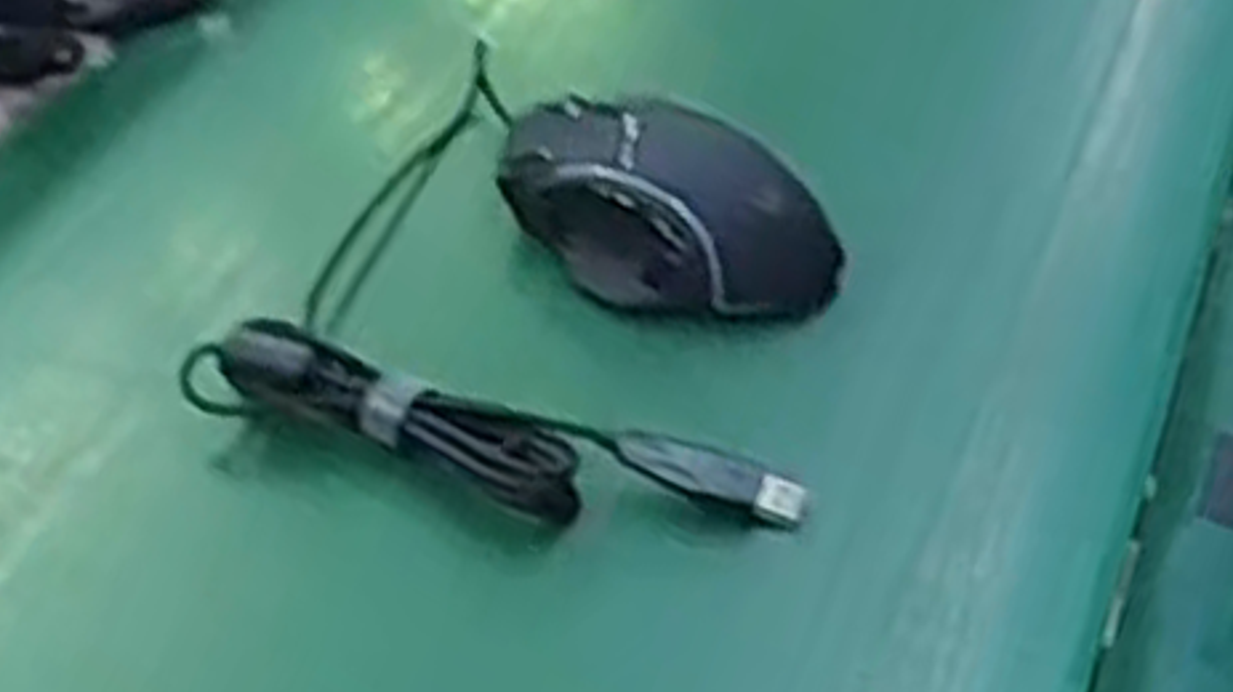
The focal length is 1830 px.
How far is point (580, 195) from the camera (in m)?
0.522
